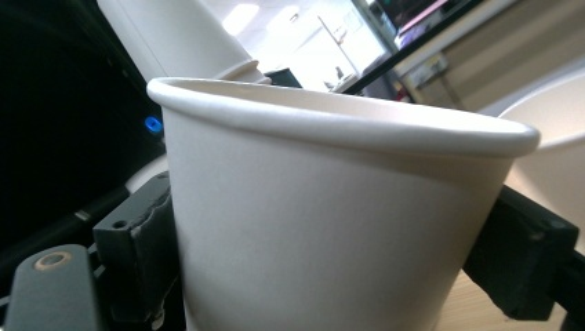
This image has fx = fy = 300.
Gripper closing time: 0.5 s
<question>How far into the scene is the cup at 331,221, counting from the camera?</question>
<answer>about 5.0 centimetres</answer>
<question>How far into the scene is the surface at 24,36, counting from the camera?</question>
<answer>about 127.4 centimetres</answer>
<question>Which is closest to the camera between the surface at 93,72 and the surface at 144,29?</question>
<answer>the surface at 144,29</answer>
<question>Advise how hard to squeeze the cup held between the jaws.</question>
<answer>Squeeze it only lightly, so its thin wall doesn't buckle.</answer>
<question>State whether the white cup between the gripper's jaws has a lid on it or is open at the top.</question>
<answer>open at the top</answer>
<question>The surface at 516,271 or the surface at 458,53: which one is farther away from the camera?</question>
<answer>the surface at 458,53</answer>
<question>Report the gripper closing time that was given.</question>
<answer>0.5 s</answer>
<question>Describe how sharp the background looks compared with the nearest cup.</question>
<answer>blurrier than the cup</answer>
